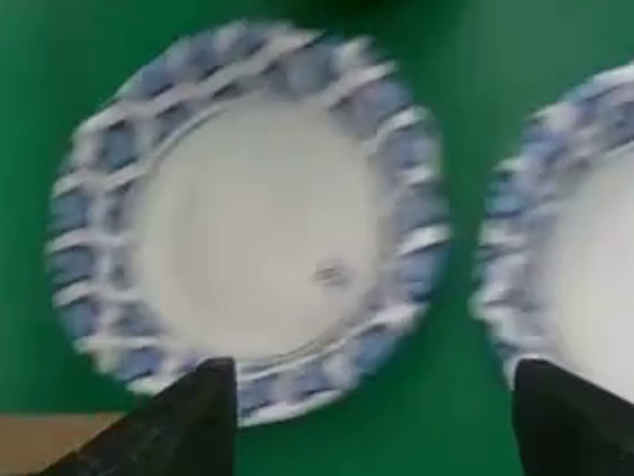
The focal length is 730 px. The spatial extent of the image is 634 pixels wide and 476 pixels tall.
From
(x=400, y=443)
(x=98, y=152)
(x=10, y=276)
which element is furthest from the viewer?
(x=10, y=276)

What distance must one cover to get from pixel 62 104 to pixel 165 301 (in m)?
0.135

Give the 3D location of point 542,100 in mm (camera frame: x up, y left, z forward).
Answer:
(64, -105, 343)

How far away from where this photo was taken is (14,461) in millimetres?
235

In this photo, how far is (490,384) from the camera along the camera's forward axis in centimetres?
32.1

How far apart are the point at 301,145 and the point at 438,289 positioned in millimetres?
98

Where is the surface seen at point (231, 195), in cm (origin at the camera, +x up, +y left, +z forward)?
(2.1, 4.3, 36.6)

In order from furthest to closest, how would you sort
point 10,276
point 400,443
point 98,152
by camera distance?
point 10,276 → point 98,152 → point 400,443

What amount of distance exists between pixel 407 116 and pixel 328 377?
11.5 centimetres

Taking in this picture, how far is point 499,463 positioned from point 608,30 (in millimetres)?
204

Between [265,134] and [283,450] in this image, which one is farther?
[265,134]

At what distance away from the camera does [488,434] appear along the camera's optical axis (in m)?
0.316

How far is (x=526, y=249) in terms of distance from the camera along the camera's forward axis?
0.300 meters

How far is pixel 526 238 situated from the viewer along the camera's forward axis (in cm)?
30.0

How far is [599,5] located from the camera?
1.133 feet

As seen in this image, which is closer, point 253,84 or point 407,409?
point 407,409

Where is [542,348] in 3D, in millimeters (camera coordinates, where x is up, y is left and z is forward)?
(-44, -90, 292)

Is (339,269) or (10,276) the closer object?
(339,269)

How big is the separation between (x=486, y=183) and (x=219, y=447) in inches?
10.59

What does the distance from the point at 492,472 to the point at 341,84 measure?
0.603ft

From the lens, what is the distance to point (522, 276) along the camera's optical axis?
0.971 feet

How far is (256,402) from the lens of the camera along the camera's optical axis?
0.303 meters

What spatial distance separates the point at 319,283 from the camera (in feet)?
1.146
